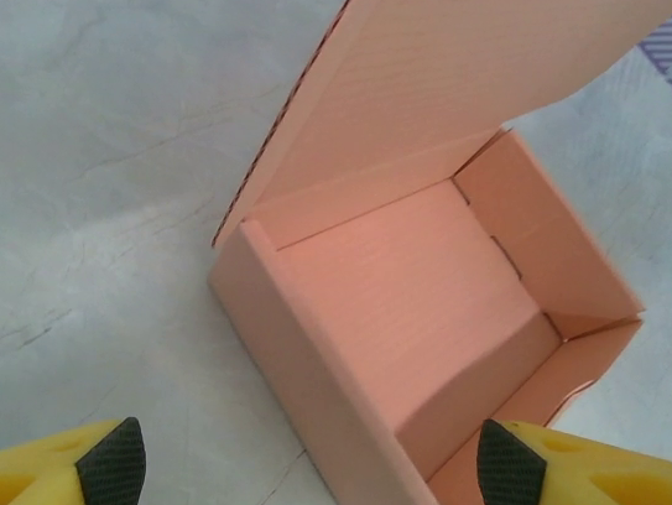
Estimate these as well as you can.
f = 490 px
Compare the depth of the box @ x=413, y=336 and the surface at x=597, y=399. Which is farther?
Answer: The surface at x=597, y=399
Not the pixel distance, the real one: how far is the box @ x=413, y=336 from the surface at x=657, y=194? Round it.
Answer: 28 centimeters
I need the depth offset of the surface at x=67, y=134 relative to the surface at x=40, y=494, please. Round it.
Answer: 11 centimeters
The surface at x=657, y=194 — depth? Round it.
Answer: 37 centimeters
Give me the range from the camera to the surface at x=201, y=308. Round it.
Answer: 16 centimeters
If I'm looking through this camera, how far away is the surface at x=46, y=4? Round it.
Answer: 19 centimeters
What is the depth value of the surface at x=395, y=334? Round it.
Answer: 19 centimeters
